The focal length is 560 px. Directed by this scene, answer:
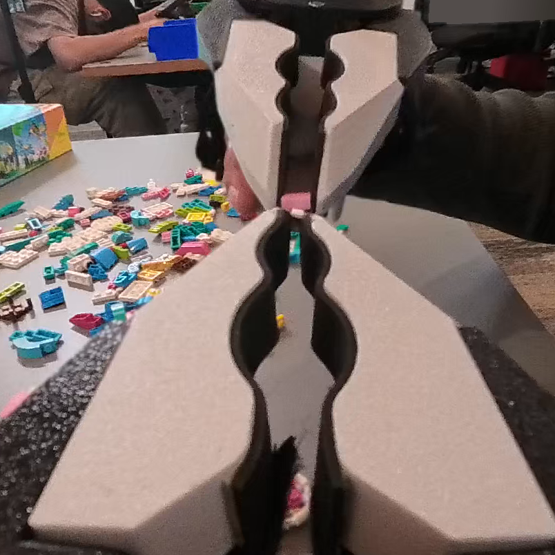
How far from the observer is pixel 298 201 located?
154 mm

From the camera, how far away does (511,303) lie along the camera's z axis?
361mm

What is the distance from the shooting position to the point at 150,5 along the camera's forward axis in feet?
12.857

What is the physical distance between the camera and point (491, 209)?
14.46 inches

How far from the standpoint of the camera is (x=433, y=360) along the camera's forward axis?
88 mm

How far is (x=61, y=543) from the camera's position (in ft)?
0.210

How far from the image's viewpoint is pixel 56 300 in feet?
1.313

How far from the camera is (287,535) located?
227mm
